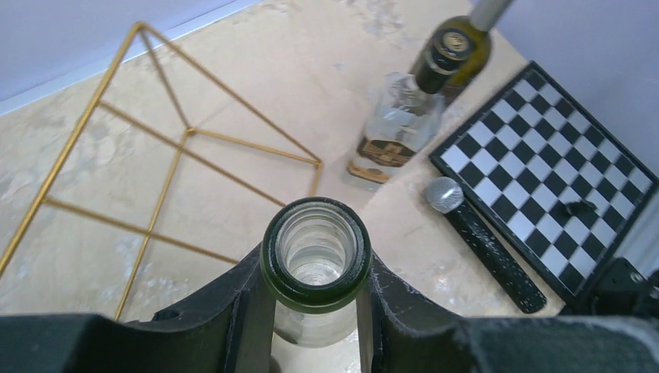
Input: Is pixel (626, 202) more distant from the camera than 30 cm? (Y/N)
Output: Y
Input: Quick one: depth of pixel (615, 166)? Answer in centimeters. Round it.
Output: 58 cm
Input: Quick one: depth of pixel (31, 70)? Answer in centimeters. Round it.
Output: 46 cm
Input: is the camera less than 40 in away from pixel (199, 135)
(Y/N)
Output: Y
